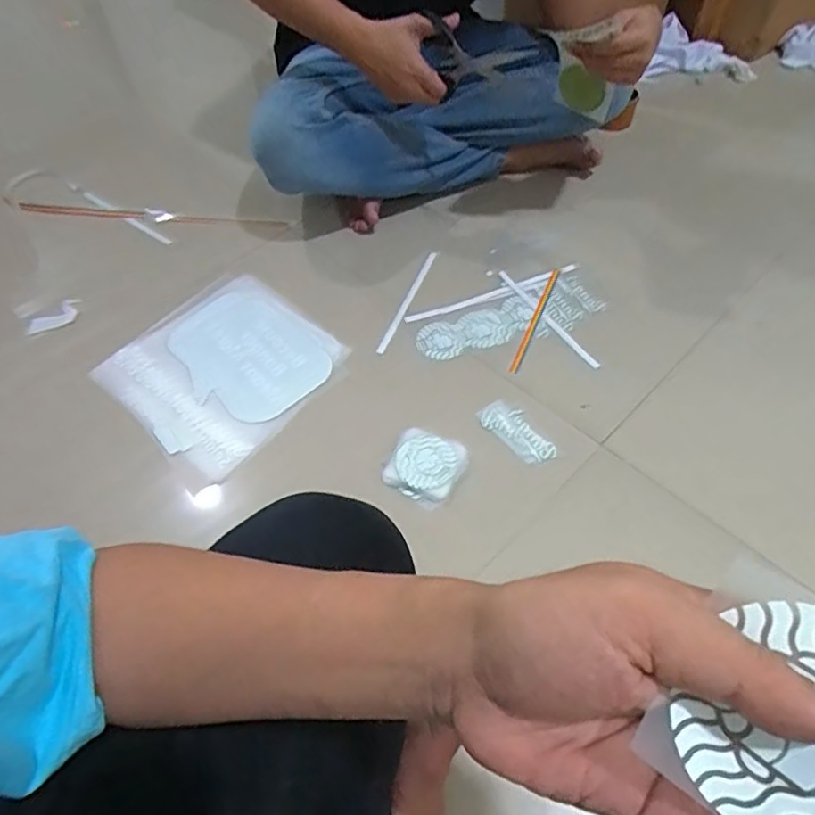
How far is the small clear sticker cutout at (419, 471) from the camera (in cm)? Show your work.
Endpoints: (394, 448), (457, 482)
Physical size ≈ 8.5 cm
Size in pixels = √((457 - 394)² + (482 - 448)²) = 72 px
Focal length ≈ 600 px
Distance from the camera = focal length × physical size / size in pixels = 600 × 8.5 / 72 = 70.8 cm
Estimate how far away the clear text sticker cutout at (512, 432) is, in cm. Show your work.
Endpoints: (486, 406), (553, 459)
Physical size ≈ 10.5 cm
Size in pixels = √((553 - 486)² + (459 - 406)²) = 85 px
Distance from the camera = focal length × physical size / size in pixels = 600 × 10.5 / 85 = 74.1 cm
